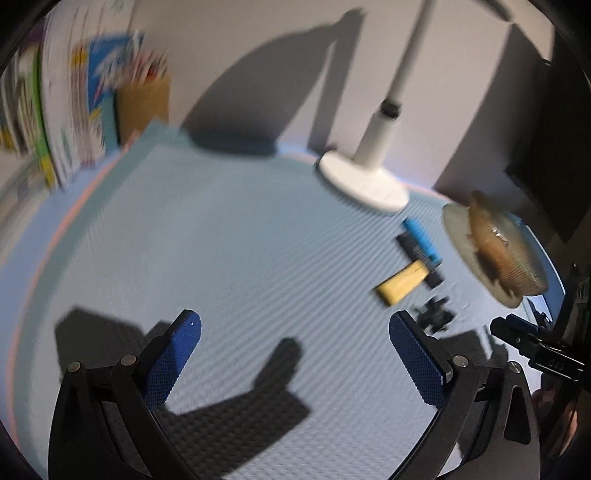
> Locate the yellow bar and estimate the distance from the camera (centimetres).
column 402, row 283, 21 centimeters
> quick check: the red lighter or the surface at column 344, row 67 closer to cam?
not in the image
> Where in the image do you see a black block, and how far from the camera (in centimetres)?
column 407, row 245, 26 centimeters
